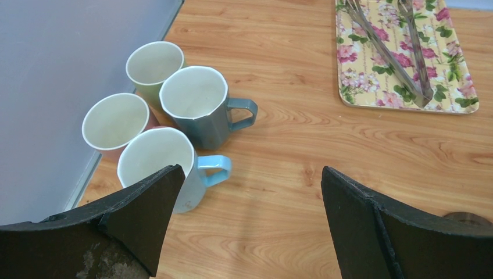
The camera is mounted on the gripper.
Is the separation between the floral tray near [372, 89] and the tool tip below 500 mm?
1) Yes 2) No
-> 1
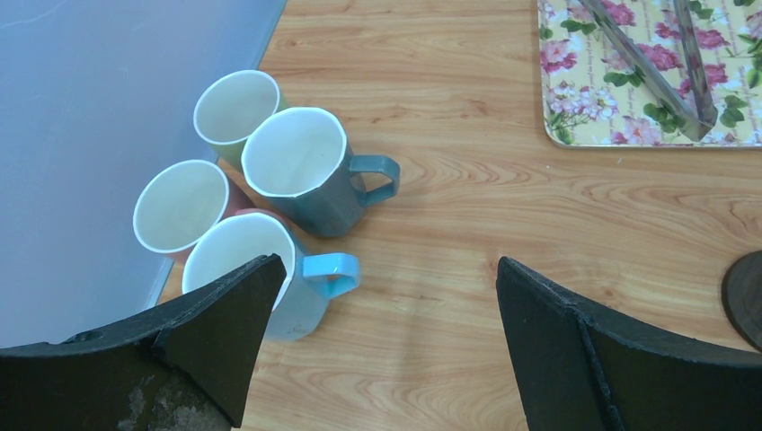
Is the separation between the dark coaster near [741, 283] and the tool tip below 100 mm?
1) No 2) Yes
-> 1
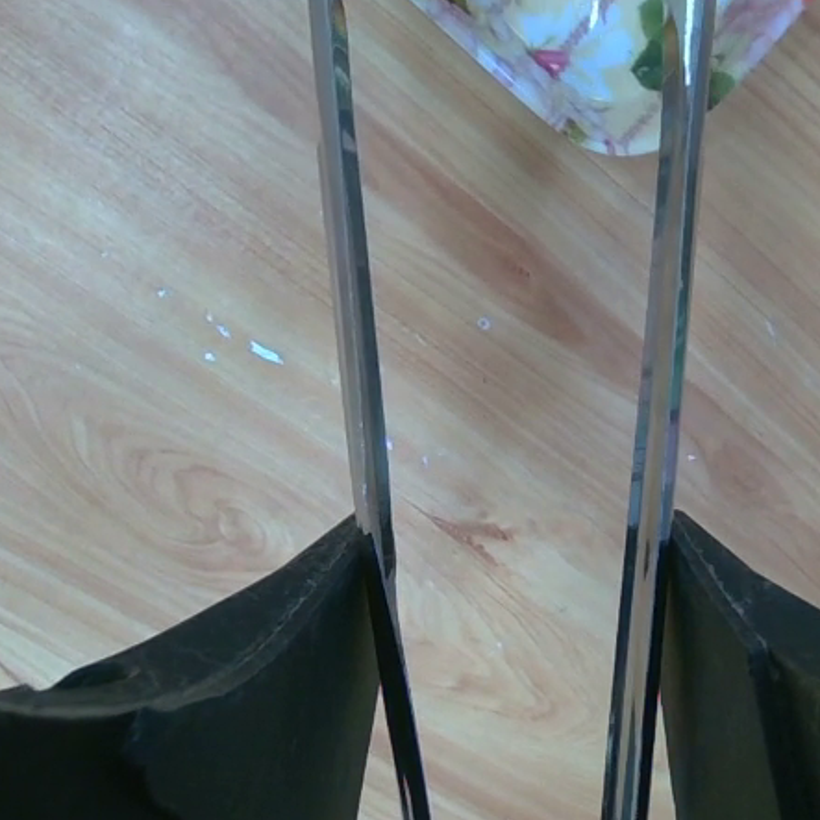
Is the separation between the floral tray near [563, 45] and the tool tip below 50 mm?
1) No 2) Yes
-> 1
